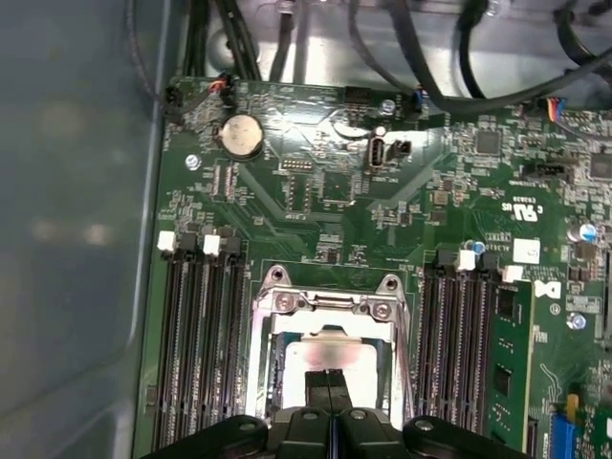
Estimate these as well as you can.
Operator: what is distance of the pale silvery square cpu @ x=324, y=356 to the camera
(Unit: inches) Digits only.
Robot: 6.9
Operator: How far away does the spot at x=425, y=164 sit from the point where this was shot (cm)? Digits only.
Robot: 18.9
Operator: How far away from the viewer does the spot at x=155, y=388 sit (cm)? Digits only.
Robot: 18.1
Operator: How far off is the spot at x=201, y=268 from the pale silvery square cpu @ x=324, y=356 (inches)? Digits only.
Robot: 2.8
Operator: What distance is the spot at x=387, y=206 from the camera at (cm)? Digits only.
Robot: 18.8
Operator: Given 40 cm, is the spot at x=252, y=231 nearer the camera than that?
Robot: yes
